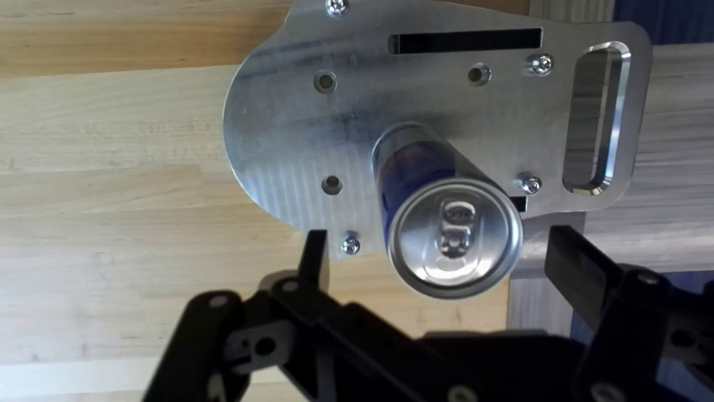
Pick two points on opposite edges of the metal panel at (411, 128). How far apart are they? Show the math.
Actual size ≈ 27.9 cm
Endpoints: (224, 128), (638, 128)
Size in pixels = 638 - 224 = 414 px
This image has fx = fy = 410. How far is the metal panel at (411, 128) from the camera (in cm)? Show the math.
Distance = focal length * actual size / size in pixels = 410 * 27.9 / 414 = 27.6 cm
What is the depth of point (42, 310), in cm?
32.6
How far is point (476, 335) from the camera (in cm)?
9.9
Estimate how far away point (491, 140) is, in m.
0.280
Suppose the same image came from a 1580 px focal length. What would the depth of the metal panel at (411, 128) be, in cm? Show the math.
Distance = focal length * actual size / size in pixels = 1580 * 27.9 / 414 = 106.5 cm
